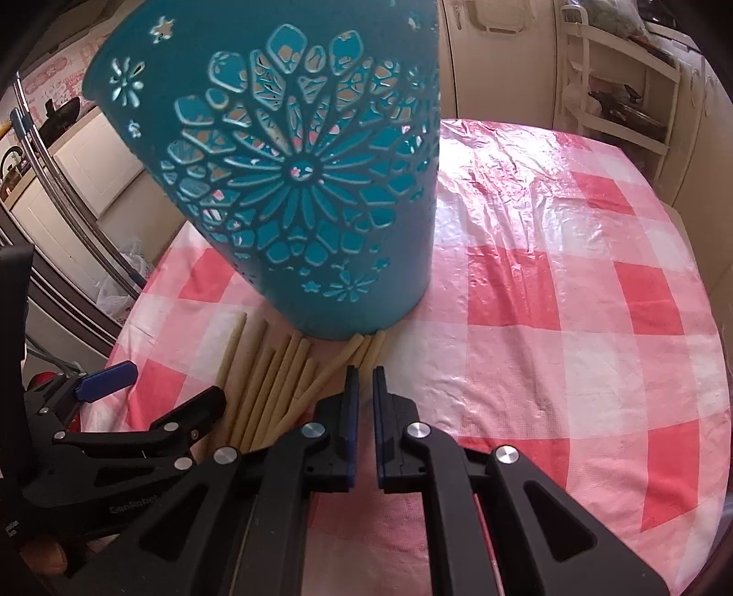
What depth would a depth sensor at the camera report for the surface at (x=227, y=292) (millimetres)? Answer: Approximately 189 mm.
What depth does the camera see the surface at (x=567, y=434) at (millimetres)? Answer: Approximately 95 mm.
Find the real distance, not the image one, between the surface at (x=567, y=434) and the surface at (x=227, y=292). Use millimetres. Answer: Approximately 226 mm.
